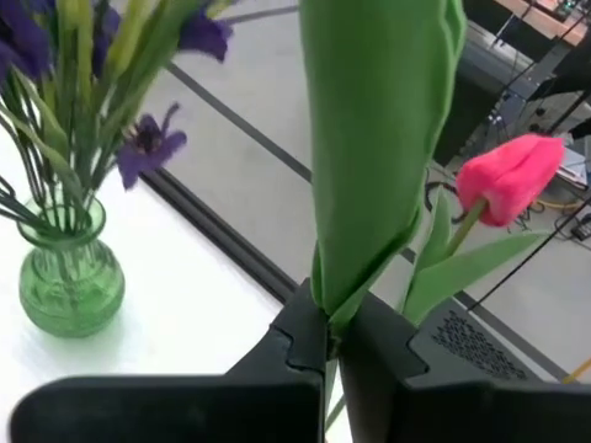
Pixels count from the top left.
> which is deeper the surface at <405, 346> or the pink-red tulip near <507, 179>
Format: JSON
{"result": "pink-red tulip near <507, 179>"}
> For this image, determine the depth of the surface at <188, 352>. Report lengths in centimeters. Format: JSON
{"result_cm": 36.7}
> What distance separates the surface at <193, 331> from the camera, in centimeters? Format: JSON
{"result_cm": 38.1}
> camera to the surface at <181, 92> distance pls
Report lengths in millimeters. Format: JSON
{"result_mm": 2077}
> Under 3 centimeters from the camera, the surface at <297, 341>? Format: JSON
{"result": false}
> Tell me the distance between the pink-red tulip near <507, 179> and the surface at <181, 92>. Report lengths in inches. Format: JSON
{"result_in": 84.3}
